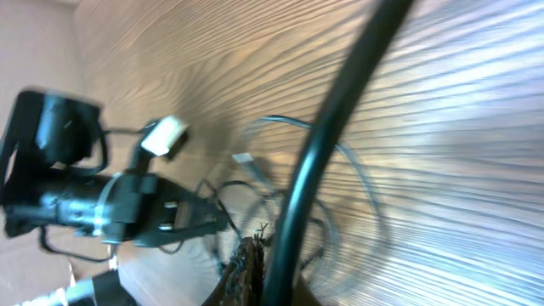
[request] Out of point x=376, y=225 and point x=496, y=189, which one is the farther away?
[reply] point x=376, y=225
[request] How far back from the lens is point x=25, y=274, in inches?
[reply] 27.6 inches
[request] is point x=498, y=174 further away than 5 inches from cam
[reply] yep
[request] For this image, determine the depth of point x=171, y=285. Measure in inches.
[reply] 22.1 inches
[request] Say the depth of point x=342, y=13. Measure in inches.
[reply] 8.8 inches
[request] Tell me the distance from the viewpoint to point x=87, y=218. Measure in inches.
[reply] 9.9 inches
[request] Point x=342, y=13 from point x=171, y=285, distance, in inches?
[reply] 22.7 inches
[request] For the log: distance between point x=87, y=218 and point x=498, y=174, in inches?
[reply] 12.7 inches
